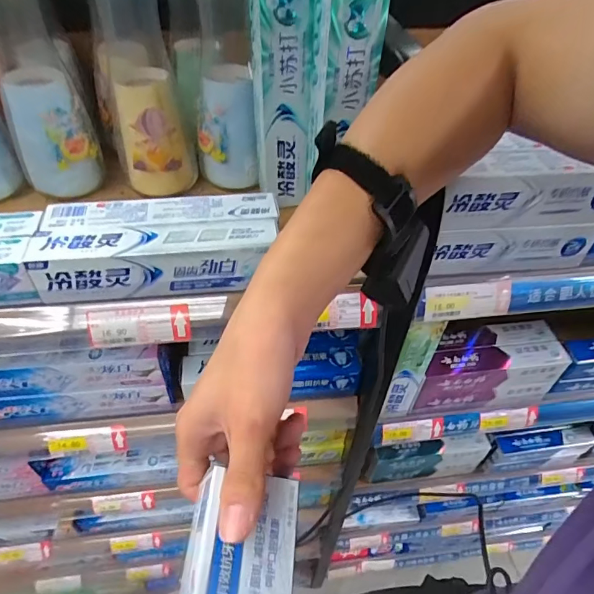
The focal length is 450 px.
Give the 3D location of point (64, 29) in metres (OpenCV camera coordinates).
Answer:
(-0.285, -0.326, 0.572)

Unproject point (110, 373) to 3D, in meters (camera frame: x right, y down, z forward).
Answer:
(-0.211, 0.087, 0.499)

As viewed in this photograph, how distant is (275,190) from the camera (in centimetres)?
53.7

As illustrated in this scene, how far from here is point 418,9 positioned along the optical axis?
59.4 centimetres

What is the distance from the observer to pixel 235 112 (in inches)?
20.16

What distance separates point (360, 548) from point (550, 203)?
95.0 centimetres

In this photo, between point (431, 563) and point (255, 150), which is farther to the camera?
point (431, 563)

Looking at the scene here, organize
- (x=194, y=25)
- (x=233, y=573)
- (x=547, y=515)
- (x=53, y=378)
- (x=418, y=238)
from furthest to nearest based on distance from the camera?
(x=547, y=515), (x=194, y=25), (x=53, y=378), (x=418, y=238), (x=233, y=573)

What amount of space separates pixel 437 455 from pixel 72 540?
0.705 meters

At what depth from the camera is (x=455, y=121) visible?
30.2cm

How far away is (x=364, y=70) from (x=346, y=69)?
18mm

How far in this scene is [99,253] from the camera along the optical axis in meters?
0.399

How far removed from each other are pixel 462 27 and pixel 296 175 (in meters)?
0.228

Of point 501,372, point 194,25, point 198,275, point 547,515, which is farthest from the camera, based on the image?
point 547,515

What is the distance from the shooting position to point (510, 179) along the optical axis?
0.409m

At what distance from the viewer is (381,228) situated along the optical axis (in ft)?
0.972

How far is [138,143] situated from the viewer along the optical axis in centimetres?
51.1

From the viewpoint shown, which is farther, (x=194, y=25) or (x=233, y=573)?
(x=194, y=25)

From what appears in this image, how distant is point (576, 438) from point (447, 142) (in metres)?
0.804

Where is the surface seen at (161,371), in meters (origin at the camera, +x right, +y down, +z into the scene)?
(-0.156, 0.087, 0.512)

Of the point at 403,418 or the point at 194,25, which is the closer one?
the point at 194,25

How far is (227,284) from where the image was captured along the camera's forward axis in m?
0.439

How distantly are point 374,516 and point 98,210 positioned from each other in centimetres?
88.4
